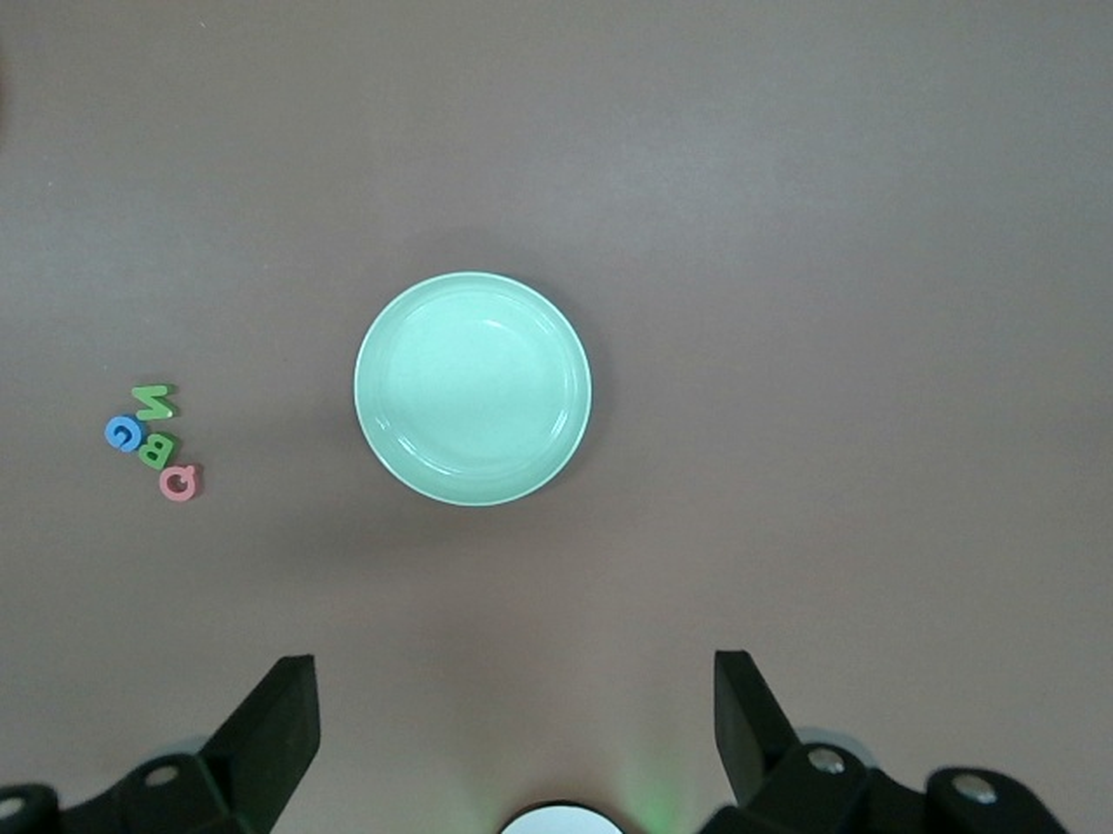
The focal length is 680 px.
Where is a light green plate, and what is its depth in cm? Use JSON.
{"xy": [473, 377], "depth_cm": 58.4}
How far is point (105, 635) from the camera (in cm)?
63.9
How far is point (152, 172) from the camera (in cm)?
55.5
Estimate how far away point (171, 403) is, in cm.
59.3
